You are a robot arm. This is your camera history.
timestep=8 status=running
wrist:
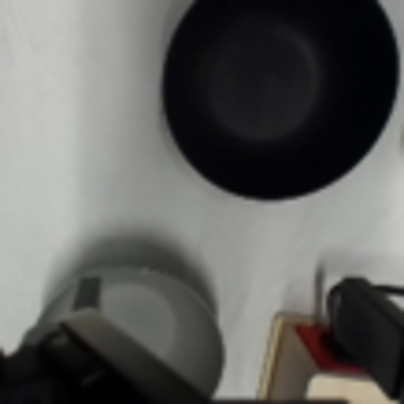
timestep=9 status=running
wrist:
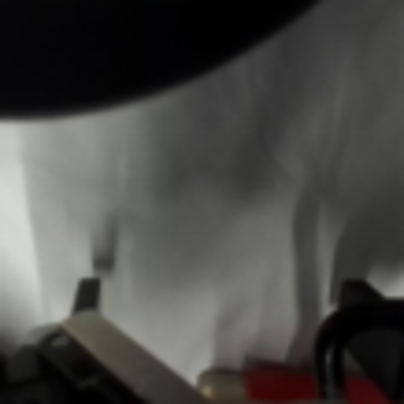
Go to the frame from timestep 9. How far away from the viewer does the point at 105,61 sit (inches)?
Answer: 3.6 inches.
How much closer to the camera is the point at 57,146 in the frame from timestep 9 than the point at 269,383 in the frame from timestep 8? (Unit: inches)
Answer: 12.6 inches.
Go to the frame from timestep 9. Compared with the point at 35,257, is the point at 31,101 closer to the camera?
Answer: Yes.
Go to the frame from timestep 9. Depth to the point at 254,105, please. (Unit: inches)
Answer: 5.8 inches.
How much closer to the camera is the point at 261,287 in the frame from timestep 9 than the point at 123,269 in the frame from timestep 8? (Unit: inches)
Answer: 9.3 inches.
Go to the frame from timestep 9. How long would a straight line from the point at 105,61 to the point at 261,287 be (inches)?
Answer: 4.4 inches.
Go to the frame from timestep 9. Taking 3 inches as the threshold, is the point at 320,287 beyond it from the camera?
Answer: Yes.
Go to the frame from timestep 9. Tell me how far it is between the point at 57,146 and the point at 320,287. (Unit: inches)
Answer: 4.4 inches.
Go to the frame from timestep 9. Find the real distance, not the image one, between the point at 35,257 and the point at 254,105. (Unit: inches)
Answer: 3.8 inches.
